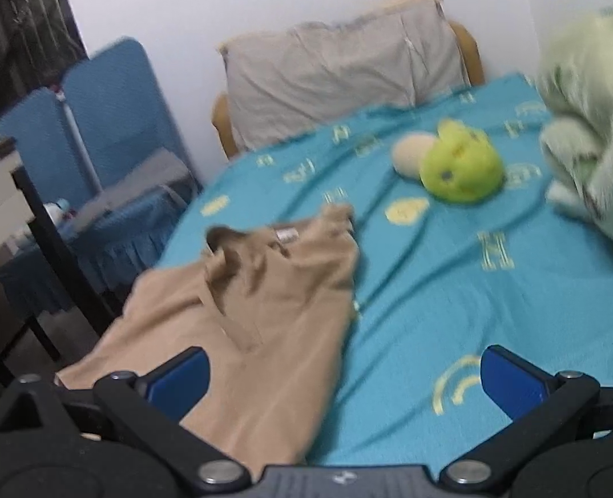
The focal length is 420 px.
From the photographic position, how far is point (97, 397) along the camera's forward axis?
0.08 metres

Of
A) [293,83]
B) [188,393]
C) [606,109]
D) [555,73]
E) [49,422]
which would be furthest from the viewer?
[293,83]

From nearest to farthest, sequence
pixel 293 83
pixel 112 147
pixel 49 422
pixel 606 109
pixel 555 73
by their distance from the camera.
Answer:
pixel 49 422 < pixel 606 109 < pixel 555 73 < pixel 293 83 < pixel 112 147

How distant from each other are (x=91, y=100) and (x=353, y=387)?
1.46 metres

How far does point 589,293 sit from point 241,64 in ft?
3.55

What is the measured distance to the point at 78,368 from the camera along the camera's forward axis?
53.0 cm

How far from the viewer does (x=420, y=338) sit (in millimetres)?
375

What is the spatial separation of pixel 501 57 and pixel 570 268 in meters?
1.07

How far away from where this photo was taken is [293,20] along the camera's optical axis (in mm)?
1202

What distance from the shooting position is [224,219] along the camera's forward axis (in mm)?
820

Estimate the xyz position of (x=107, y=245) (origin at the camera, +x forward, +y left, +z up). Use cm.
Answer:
(117.5, 59.8, 1.1)

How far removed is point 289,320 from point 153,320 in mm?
217

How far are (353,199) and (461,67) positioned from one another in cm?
67.0

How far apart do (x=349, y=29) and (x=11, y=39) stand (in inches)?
58.08

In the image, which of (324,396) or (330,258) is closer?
(324,396)

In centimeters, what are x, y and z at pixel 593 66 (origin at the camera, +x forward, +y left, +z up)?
(27.7, -24.0, 15.8)

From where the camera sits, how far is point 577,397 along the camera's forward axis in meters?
0.07

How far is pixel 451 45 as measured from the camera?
3.409ft

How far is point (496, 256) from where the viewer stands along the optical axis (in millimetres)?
455

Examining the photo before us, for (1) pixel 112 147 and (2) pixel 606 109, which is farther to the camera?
(1) pixel 112 147

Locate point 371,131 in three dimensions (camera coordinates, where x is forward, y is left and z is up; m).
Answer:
(0.936, -0.146, 0.268)

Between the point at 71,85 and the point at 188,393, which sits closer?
the point at 188,393

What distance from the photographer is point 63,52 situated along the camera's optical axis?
136.5cm
